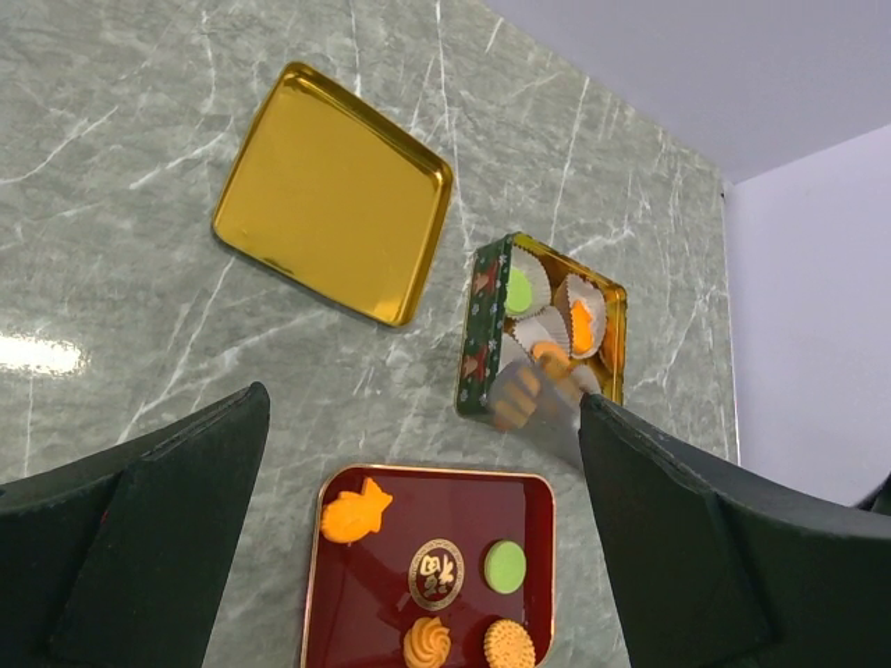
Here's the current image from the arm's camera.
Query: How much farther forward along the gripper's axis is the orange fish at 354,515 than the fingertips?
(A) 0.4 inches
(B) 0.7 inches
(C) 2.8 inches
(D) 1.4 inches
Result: (C)
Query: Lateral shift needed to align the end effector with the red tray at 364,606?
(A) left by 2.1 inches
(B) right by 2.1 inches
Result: (A)
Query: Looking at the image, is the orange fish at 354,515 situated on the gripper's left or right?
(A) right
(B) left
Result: (B)
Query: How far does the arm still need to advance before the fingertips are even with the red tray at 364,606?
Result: 0.9 inches
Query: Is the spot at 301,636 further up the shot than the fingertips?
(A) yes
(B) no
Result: (B)
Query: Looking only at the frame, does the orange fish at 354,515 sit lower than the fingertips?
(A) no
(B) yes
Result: (B)
